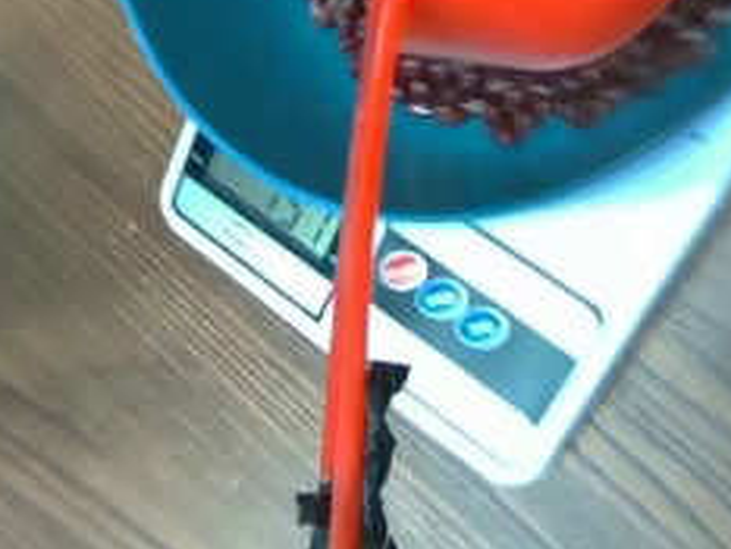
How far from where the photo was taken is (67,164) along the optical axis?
37.9cm

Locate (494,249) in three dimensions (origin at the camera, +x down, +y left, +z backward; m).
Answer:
(-0.007, -0.035, -0.279)

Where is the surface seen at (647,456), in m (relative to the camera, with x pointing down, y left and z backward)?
(0.051, -0.079, -0.284)

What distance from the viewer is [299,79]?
0.25 metres

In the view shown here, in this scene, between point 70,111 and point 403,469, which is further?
point 70,111

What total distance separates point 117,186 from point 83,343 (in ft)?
0.20

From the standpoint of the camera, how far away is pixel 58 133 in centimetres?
37.9

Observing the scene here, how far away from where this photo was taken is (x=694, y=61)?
0.23 meters

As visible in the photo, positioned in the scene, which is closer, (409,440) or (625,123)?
(625,123)

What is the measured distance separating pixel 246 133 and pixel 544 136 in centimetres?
7.2

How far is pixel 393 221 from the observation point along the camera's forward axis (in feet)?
0.66

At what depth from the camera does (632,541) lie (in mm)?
288

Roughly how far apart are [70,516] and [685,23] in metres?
0.29

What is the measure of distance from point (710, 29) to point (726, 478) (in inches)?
4.81

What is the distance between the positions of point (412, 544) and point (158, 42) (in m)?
0.18

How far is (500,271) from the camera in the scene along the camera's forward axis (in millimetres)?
280

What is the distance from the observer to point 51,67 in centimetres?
37.9

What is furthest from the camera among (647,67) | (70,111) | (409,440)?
(70,111)

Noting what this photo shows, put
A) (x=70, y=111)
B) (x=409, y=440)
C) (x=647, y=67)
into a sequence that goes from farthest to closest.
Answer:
1. (x=70, y=111)
2. (x=409, y=440)
3. (x=647, y=67)

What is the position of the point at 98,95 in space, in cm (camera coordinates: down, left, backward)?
(-6.5, 9.7, -36.9)

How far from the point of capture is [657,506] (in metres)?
0.28
